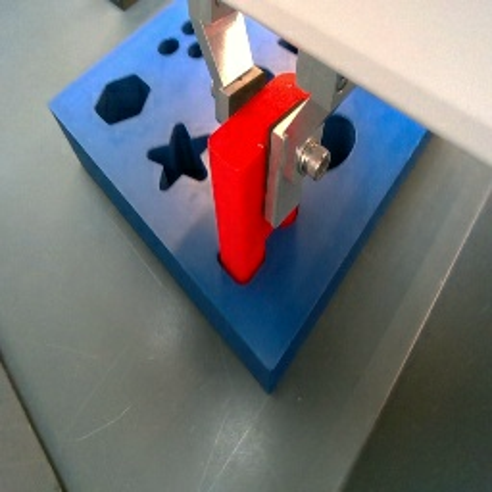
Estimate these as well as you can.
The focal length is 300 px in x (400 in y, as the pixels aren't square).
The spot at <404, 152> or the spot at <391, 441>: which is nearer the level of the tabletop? spot at <391, 441>
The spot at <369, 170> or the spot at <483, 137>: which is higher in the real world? spot at <483, 137>
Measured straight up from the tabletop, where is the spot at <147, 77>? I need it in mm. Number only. 51
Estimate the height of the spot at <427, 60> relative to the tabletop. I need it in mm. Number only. 159
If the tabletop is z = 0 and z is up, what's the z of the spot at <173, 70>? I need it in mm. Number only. 51
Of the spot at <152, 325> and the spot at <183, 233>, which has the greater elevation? spot at <183, 233>
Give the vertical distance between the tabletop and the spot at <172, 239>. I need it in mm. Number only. 50
